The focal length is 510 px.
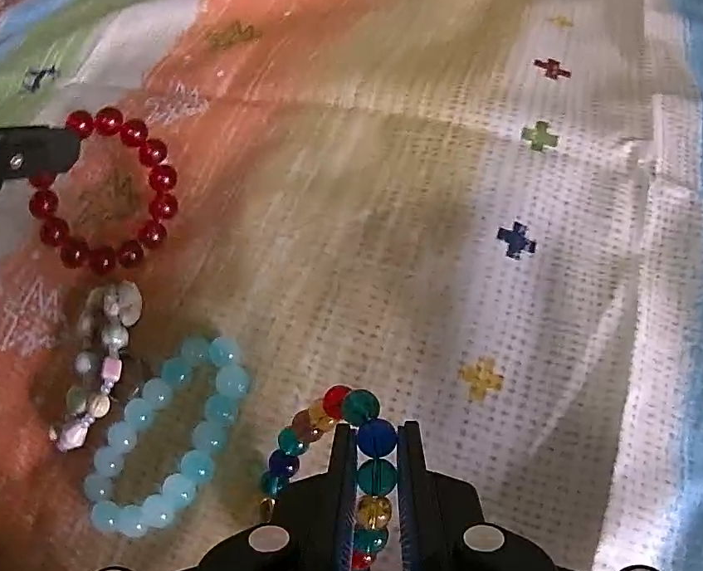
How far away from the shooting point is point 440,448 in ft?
0.525

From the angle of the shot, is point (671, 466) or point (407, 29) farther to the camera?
point (407, 29)

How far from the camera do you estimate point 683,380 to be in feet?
0.523

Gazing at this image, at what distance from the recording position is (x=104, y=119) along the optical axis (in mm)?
184

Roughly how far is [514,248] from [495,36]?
146mm

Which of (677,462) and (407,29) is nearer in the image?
(677,462)

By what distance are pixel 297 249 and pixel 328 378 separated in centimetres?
5.5

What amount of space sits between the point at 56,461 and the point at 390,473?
0.140m

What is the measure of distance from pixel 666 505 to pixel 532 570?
114 millimetres

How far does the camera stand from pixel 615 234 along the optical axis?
191 millimetres

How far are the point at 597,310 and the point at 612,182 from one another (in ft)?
0.212

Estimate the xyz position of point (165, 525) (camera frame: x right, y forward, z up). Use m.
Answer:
(-0.065, 0.154, -0.081)

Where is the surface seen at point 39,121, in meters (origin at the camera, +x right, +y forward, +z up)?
(-0.201, 0.272, 0.108)

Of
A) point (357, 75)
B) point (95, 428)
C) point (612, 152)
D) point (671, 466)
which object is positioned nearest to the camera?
point (671, 466)

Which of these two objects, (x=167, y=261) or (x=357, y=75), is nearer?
(x=167, y=261)

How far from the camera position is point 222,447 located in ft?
0.541

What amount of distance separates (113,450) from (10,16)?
0.477 meters

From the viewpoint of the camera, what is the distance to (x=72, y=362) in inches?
7.51

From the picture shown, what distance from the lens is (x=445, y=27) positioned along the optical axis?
0.872 ft

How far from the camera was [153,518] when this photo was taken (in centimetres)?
15.2

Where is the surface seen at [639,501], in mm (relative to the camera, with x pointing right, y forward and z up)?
(96, 141, -72)

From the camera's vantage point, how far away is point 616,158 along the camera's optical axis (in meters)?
0.204

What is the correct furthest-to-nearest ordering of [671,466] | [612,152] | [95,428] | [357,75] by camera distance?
1. [357,75]
2. [612,152]
3. [95,428]
4. [671,466]
